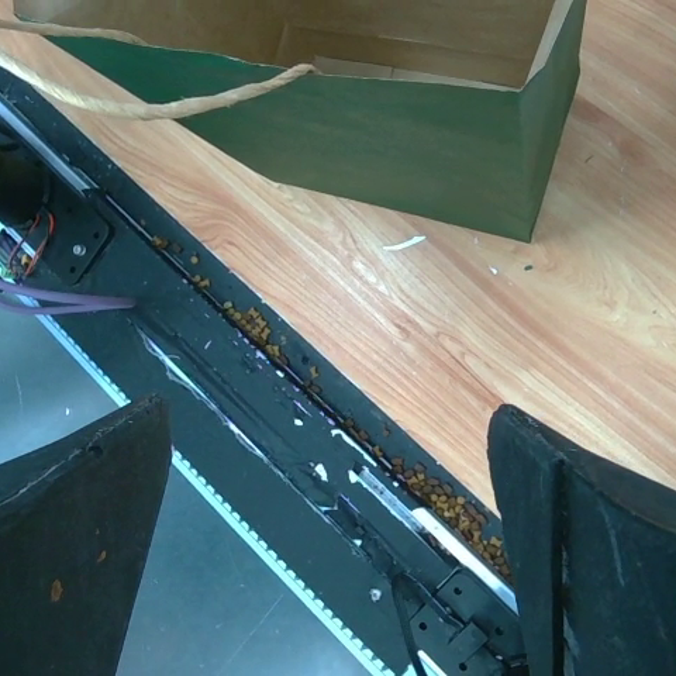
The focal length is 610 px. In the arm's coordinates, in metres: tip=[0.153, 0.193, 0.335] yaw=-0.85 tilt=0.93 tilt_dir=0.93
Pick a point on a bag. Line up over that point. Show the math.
Bag: at (409, 123)
Where the gripper would land: (465, 369)
Gap right in the picture ≈ 0.002 m
Gap up in the picture ≈ 0.106 m
Picture right, in the arm's axes = (cos(yaw), sin(yaw)) = (cos(-0.85), sin(-0.85)) = (0.660, -0.751)
Picture up, in the arm's axes = (-sin(yaw), cos(yaw)) = (0.751, 0.660)
Move = gap right · picture right + gap up · picture up = 0.002 · (0.660, -0.751) + 0.106 · (0.751, 0.660) = (0.081, 0.068) m
Goal = tip + move = (0.153, 0.193) + (0.081, 0.068) = (0.234, 0.261) m
Length of the move = √(0.081² + 0.068²) = 0.106 m
Lined up to begin with (within 0.02 m)? 0.106 ≥ 0.02, so no
